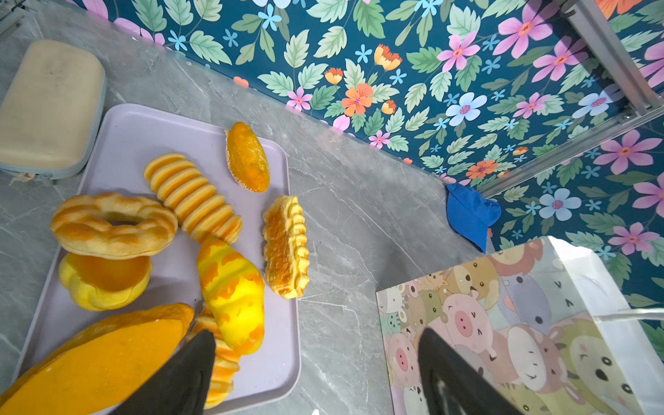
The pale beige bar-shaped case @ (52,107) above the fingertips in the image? Yes.
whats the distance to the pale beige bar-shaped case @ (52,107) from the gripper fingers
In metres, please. Measured at the fingertips, my distance to the pale beige bar-shaped case is 0.386 metres.
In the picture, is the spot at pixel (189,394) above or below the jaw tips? In the picture, the spot at pixel (189,394) is below the jaw tips.
